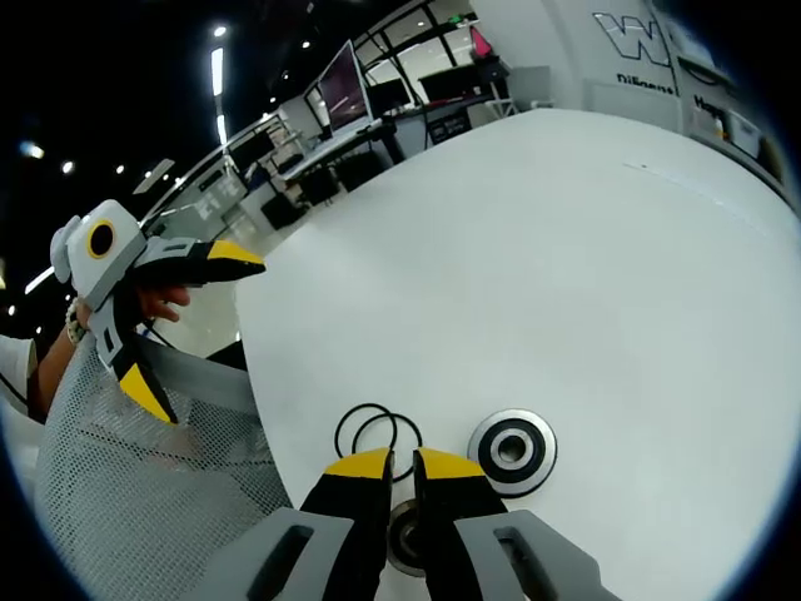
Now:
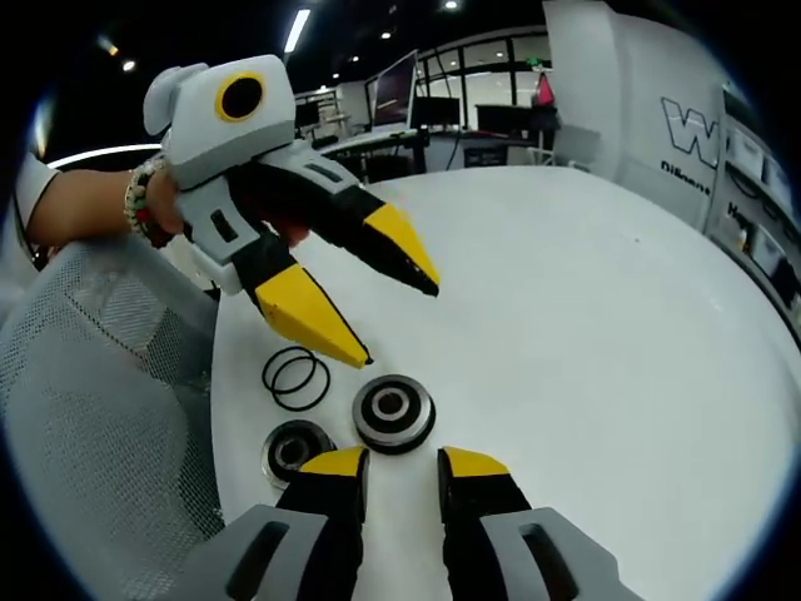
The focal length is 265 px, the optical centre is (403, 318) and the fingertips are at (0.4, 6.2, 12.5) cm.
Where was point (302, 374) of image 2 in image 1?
[387, 436]
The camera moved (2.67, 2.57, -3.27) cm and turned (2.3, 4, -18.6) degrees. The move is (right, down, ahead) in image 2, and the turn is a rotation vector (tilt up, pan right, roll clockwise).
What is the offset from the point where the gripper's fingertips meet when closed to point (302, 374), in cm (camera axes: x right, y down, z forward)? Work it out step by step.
Match in image 1: (387, 436)
Lens distortion: small
Without the rotation = (387, 436) rotated by (-2.3, -4, 18.6) degrees = (328, 436)
Disparity in y = 436 - 374 = 62 px
Pixels from centre = 436 - 318 = 118 px
Depth = (focal length * move down - pixels from centre * move ahead) / disparity = (265 * 2.57 - 118 * (-3.27)) / 62 = (681.05 - (-385.86)) / 62 = 1066.91 / 62 = 17.2 cm
Right of the camera ~ -7.1 cm
Down from the camera ~ 4.0 cm
Offset = (right, down, depth) - fingertips = (-7.1, 4.0, 17.2) - (0.4, 6.2, 12.5) = (-7.5, -2.2, 4.7) cm
Would closing now pinch that exact spot? no
